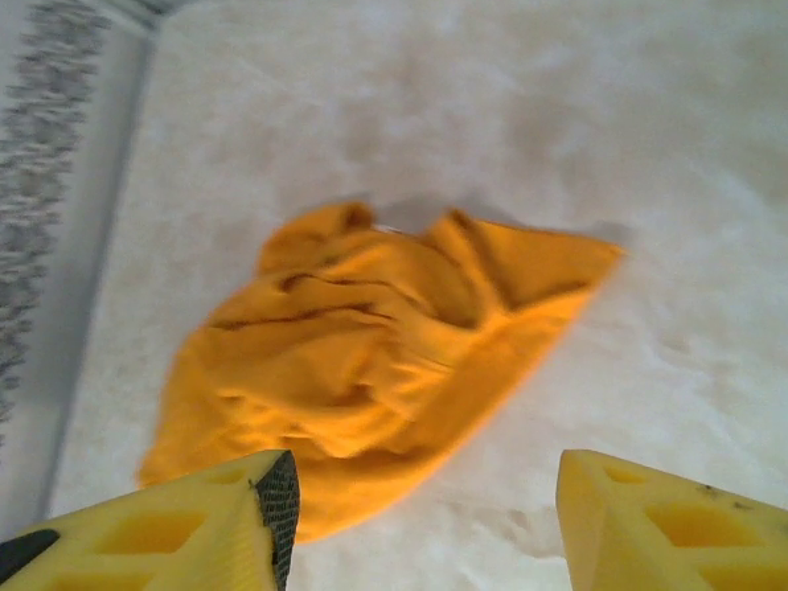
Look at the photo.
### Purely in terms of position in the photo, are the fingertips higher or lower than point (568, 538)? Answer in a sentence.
The fingertips are higher in the photo.

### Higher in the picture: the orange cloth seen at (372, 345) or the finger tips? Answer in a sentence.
The orange cloth seen at (372, 345) is higher in the picture.

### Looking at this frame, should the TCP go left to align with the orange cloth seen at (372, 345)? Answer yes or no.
yes

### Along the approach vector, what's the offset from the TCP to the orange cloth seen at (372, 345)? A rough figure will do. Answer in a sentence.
In the gripper's forward direction, the gap from the tips to the orange cloth seen at (372, 345) measures 0.17 m.

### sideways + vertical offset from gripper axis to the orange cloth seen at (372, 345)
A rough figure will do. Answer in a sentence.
The in-plane displacement from the gripper axis to the orange cloth seen at (372, 345) amounts to 0.03 m left and 0.08 m down.

